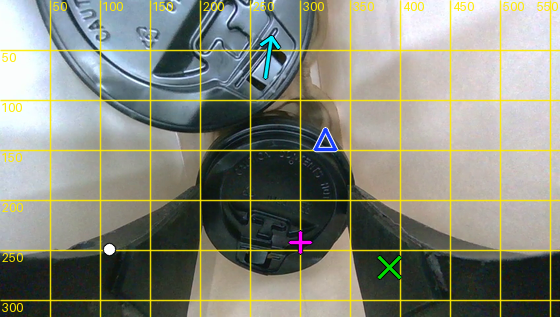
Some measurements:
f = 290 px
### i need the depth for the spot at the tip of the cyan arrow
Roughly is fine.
121 millimeters.

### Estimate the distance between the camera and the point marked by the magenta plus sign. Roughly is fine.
146 millimeters.

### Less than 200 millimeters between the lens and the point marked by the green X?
Yes.

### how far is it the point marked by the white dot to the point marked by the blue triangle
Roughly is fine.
95 millimeters.

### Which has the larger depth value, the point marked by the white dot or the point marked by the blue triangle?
The point marked by the blue triangle.

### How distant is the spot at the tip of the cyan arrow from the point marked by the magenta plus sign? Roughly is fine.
99 millimeters.

